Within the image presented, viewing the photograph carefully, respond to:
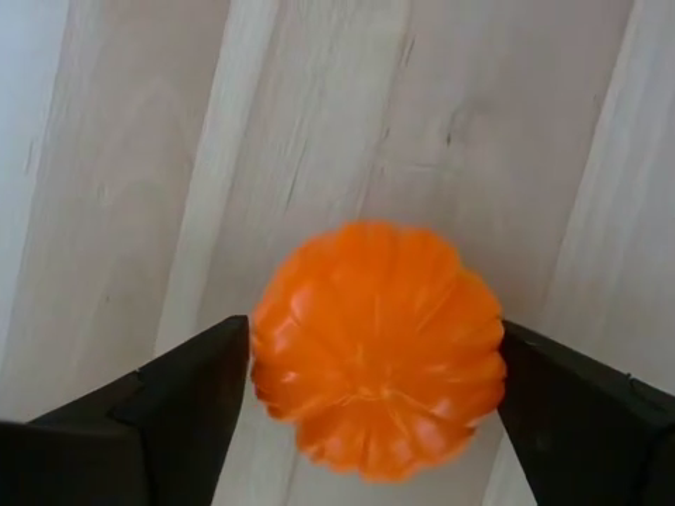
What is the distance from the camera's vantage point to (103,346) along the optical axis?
4.72 inches

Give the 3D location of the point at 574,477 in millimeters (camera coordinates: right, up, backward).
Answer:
(39, -37, -74)

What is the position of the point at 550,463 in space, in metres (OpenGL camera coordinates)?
(0.038, -0.037, -0.080)

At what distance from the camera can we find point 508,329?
0.097 metres

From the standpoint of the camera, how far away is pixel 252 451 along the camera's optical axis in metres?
0.114

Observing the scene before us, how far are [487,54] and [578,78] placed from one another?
0.80 inches

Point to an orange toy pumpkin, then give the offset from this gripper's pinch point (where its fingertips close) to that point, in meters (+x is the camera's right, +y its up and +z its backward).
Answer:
(377,349), offset (-0.001, 0.002, 0.025)

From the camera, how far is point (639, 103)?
0.099 metres

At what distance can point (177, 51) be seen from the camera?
0.115 m

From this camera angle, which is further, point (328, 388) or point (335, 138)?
point (335, 138)

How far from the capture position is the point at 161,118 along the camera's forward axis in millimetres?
116

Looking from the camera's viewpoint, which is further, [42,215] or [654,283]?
[42,215]

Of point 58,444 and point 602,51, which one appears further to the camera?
point 602,51

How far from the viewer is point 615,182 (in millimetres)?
100

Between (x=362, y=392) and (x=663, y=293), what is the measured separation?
0.069m

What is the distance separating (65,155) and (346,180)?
0.077 metres

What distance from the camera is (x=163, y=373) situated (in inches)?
2.84

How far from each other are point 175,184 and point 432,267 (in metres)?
0.069
